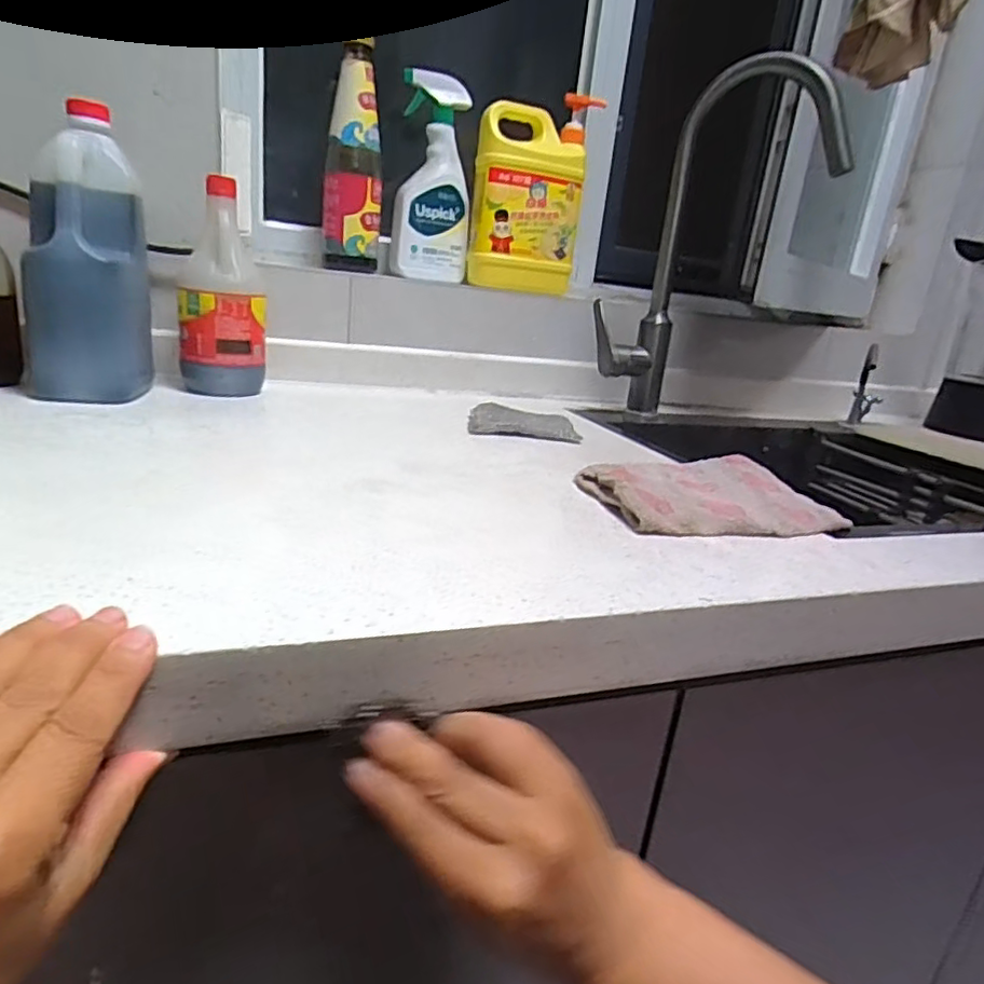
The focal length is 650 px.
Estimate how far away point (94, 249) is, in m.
0.562
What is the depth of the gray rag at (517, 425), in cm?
68.7
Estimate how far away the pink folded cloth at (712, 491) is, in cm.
50.4
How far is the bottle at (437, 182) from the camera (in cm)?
86.1
